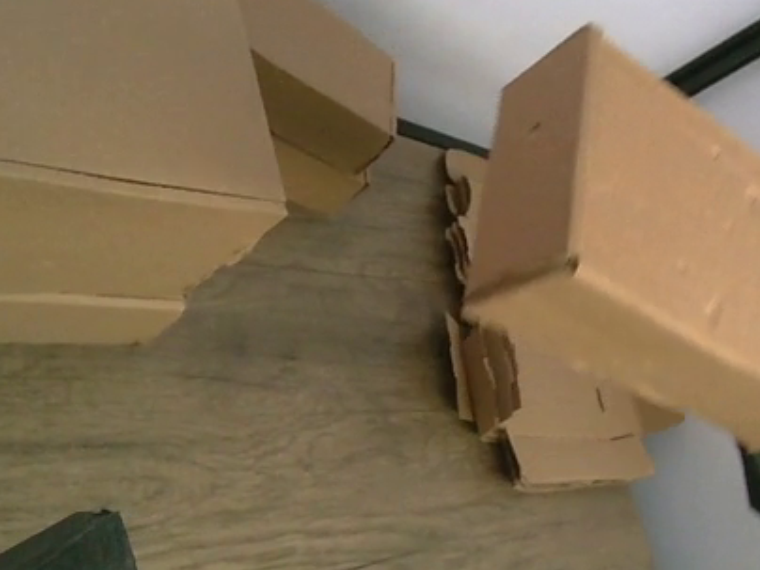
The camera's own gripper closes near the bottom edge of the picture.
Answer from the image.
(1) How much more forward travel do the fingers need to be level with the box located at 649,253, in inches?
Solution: 6.0 inches
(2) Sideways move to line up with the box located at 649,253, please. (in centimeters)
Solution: 5.9 centimeters to the right
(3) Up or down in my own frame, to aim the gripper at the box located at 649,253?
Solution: down
